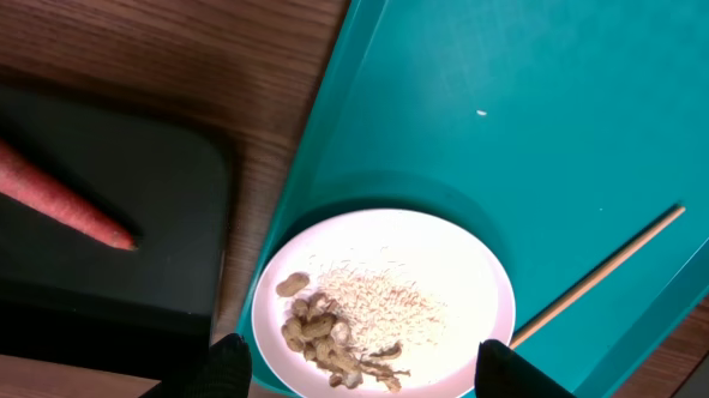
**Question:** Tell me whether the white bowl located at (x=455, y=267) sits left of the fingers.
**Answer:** No

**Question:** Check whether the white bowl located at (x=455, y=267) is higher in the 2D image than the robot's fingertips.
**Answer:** Yes

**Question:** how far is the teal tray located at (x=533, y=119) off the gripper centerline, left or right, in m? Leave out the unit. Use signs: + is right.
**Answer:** 0.103

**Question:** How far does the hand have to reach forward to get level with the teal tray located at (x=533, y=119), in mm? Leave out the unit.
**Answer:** 167

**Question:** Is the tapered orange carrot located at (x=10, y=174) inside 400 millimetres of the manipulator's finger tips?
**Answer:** Yes

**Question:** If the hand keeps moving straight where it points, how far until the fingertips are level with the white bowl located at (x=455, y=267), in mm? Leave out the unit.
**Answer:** 155

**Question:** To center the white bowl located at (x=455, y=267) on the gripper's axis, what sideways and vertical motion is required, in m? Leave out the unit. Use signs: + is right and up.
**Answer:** (0.063, -0.078)

